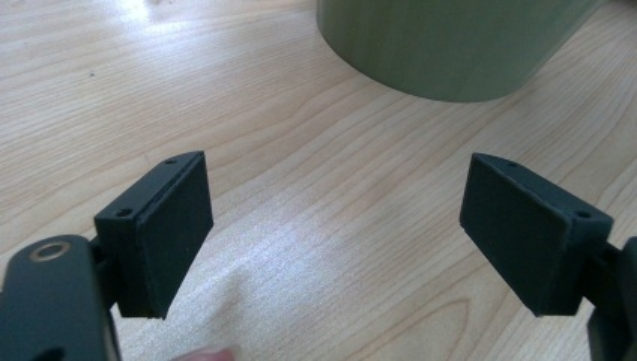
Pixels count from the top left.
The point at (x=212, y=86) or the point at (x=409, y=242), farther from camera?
the point at (x=212, y=86)

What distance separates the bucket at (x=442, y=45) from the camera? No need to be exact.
0.17 m

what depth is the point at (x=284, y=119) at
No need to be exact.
0.18 m

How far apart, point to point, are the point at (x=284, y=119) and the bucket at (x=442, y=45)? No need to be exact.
0.09 m

